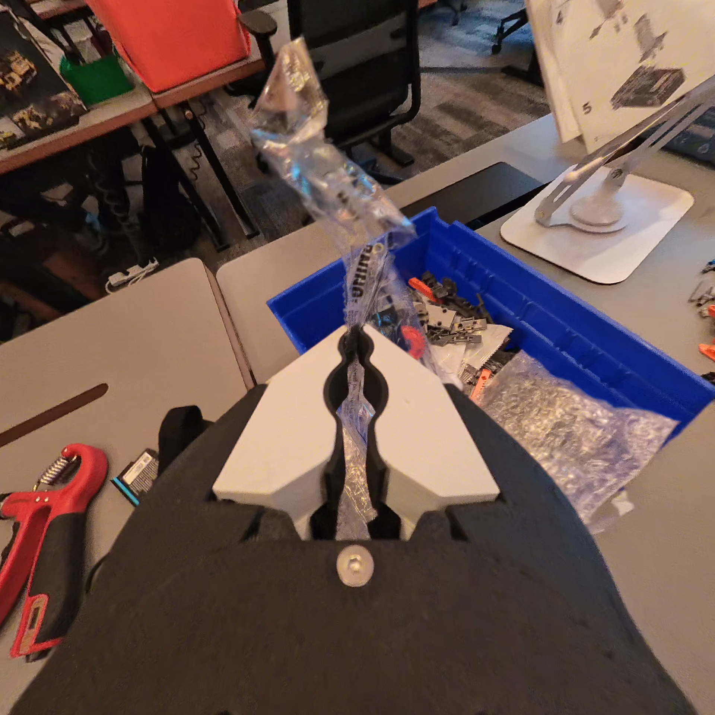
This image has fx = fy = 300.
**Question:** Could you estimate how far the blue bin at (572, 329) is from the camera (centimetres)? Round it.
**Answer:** Somewhere near 26 centimetres.

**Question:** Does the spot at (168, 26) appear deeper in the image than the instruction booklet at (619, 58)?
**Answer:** Yes.

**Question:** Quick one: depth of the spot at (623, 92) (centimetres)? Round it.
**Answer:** Maybe 23 centimetres.

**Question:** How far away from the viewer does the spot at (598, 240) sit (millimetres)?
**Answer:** The depth is 400 millimetres.

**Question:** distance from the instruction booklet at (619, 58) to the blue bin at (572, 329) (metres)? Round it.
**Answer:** ~0.20 metres

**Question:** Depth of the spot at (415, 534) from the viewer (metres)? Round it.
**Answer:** I'd say 0.06 metres.

